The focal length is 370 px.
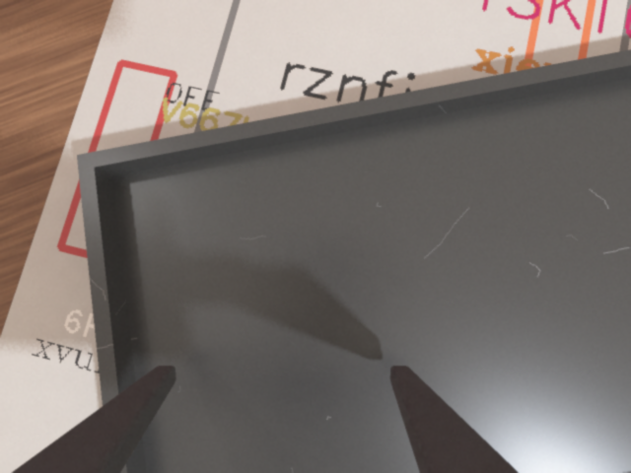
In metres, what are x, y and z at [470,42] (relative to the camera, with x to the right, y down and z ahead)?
(0.057, -0.071, 0.134)

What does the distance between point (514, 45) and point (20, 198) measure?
18.8 centimetres

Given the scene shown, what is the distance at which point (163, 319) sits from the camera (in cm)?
12.3

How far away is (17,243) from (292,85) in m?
0.114

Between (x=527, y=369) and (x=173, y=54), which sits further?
(x=173, y=54)

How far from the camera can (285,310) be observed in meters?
0.122

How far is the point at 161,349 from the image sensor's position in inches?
4.78

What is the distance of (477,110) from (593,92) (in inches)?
1.59

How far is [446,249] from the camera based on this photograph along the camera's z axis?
0.122 metres

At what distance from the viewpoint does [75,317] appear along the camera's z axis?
0.127 m

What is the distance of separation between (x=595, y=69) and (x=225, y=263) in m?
0.136

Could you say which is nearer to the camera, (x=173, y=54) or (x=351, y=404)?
(x=351, y=404)

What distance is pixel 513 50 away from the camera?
133 millimetres

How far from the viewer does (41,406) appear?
0.123 meters

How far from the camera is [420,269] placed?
122 millimetres

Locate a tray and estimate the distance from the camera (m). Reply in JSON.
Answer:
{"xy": [377, 276], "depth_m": 0.122}

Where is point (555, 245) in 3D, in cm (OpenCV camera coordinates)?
(7.9, 0.3, 12.1)
